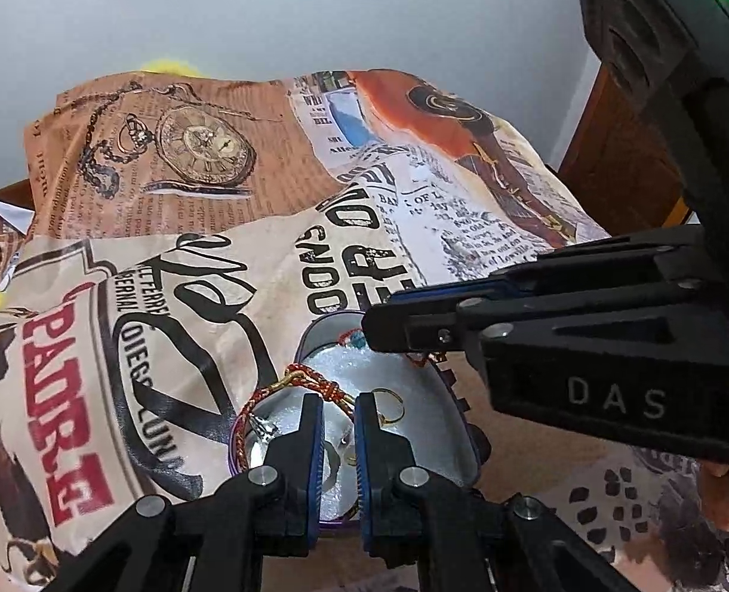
[request] I'd like the distance from the camera to point (538,485). Use cm.
[reply] 13.4
[request] How far off is the printed cloth located at (222,215) from whoever took this picture? Use cm.
[reply] 35.4
[request] Can you tell me whether point (350,261) or the tin located at (390,406) is closer to the camera?
[reply] tin located at (390,406)
[request] Does point (211,65) or point (85,86) sit farther from the camera?
[reply] point (211,65)
[request] What's the distance from my viewpoint to point (222,345)? Use cm.
[reply] 17.2
[request] For this image, is point (405,499) less than 5 cm away from the camera?
[reply] No.
[request] Along the viewing direction, how far away is point (301,33)? Use cm.
[reply] 100.6
